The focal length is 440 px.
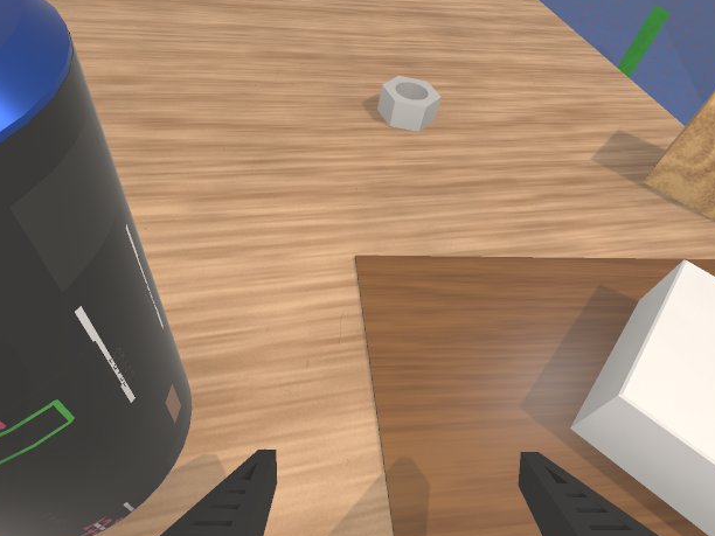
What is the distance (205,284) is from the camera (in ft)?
0.59

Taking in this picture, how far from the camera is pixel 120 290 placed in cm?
7.8

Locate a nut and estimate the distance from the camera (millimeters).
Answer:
(405, 109), 263 millimeters

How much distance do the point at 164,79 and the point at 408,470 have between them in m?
0.26

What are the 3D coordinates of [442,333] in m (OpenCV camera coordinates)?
(0.034, 0.027, 0.179)

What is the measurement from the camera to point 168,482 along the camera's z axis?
133 mm

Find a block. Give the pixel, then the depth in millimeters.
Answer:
(701,160), 248 millimeters

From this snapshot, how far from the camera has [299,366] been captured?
0.534ft

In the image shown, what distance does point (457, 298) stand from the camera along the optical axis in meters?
0.19

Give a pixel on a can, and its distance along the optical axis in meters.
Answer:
[63, 301], 0.064 meters

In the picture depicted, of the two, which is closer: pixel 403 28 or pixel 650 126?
pixel 650 126

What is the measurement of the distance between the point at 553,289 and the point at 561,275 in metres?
0.01

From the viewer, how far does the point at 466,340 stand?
0.18m

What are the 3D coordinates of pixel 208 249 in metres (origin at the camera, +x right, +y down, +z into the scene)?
(-0.064, -0.008, 0.191)

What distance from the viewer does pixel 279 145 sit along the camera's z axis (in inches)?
9.63

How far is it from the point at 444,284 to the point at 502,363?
42 millimetres

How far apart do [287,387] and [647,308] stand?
0.15 metres

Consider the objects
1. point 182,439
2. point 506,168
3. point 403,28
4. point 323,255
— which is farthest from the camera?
point 403,28

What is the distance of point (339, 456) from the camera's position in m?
0.14
